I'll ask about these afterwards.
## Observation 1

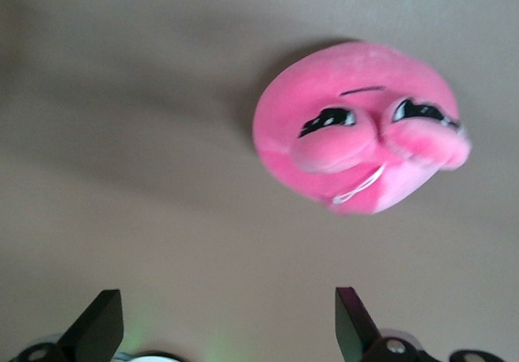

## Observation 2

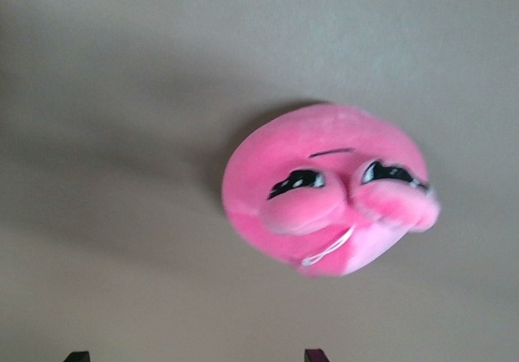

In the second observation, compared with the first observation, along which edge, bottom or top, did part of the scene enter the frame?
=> Top
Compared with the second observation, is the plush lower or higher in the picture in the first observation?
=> Higher
